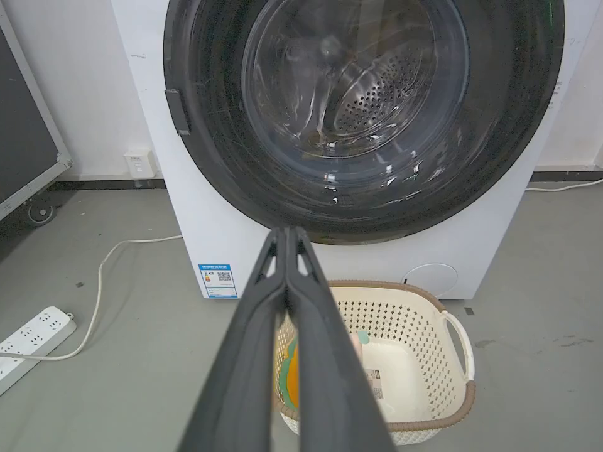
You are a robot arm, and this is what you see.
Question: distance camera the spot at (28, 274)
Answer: 85.1 centimetres

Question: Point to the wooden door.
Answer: Not found

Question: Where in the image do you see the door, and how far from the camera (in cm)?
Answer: (210, 145), 44.0 centimetres

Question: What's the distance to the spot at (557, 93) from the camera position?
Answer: 40.8 centimetres

